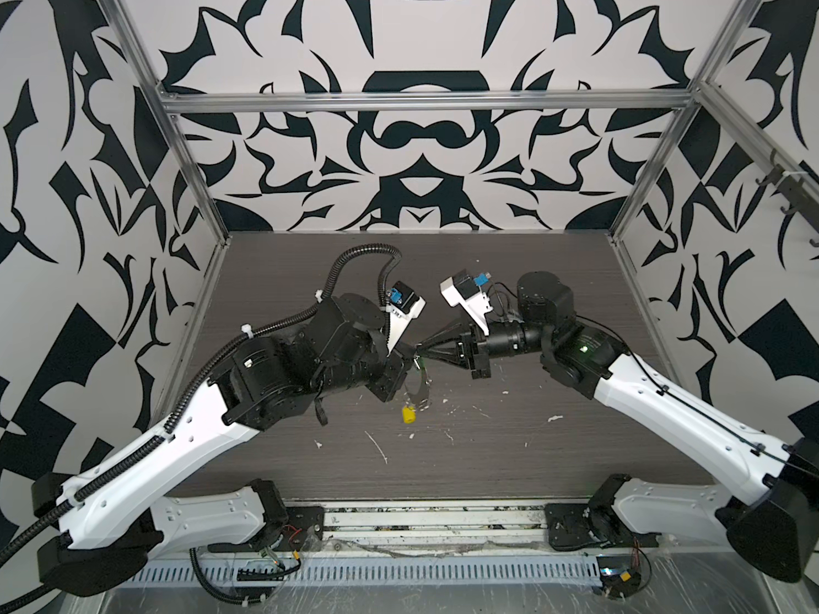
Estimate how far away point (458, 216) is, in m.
1.241
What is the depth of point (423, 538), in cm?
74.3
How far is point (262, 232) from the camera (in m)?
1.265
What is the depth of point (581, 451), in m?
0.836
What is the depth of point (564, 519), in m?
0.754
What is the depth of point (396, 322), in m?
0.542
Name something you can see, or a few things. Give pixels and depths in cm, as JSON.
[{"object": "white slotted cable duct", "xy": [571, 566], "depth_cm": 71.8}]
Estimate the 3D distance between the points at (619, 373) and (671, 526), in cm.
24.4
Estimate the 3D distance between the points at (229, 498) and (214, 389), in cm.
29.1
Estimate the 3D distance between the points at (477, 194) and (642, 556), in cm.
87.1
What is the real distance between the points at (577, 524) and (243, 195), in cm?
109.7
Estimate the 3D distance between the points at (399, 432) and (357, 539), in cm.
20.4
